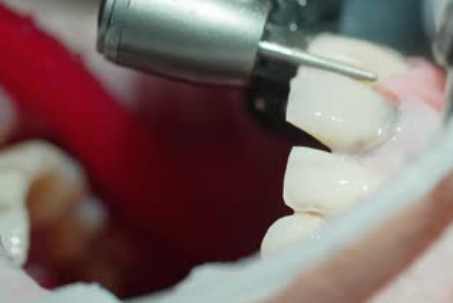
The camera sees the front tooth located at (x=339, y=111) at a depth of 13.6cm.
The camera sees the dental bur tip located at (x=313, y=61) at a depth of 13.7cm.
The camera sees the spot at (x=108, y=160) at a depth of 16.1cm.
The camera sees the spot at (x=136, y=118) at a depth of 16.7cm.
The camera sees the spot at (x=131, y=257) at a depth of 17.1cm.
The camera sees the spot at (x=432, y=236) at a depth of 12.1cm.
